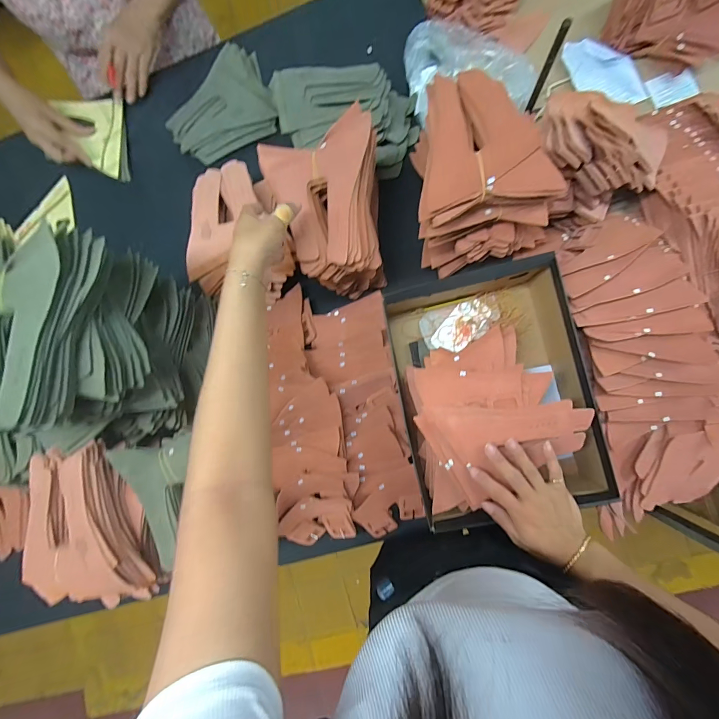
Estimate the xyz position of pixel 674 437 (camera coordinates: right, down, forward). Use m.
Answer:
(0.466, 0.116, 0.521)

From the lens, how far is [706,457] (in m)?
0.539

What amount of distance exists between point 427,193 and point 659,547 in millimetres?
1492

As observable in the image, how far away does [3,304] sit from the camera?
35.2 cm

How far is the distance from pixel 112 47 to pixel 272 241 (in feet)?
2.070

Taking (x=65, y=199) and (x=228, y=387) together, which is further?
(x=65, y=199)

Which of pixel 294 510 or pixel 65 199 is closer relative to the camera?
pixel 294 510

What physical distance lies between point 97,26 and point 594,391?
3.622ft

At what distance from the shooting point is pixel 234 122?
66.0cm

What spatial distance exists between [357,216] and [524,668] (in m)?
0.456

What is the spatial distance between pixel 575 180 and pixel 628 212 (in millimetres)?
176

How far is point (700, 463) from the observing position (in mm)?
546

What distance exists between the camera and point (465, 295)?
0.560 m

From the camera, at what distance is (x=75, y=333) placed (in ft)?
1.207

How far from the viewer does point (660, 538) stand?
1.214 metres

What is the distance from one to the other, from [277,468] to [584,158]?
62.6 centimetres

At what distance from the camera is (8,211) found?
0.764 meters

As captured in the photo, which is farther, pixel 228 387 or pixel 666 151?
pixel 666 151

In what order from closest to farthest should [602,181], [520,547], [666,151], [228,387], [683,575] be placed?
[228,387] → [520,547] → [602,181] → [666,151] → [683,575]

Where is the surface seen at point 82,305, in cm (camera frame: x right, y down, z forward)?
(-28.9, -5.6, 36.8)

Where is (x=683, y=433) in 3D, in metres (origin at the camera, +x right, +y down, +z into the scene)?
(0.478, 0.109, 0.519)

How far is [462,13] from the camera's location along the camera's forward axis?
0.624 meters

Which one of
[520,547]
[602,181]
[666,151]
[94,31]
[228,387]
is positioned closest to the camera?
[228,387]
